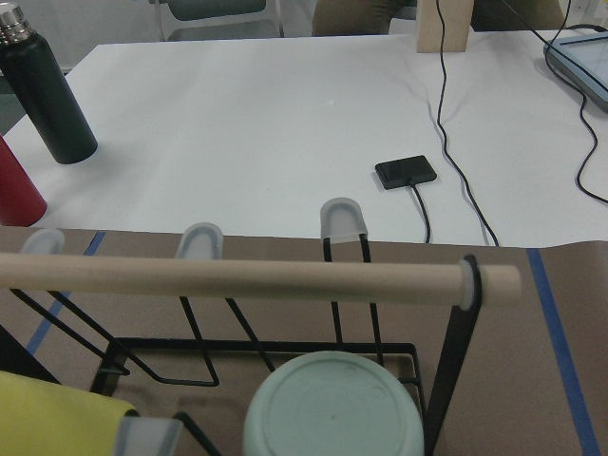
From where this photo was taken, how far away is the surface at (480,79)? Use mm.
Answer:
That's 781 mm.
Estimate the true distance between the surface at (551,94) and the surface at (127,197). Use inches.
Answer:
Close to 27 in.
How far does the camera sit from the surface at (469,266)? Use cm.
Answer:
I'd estimate 15 cm.
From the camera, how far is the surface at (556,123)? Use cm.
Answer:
67 cm from the camera.
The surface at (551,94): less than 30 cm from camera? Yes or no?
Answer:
No
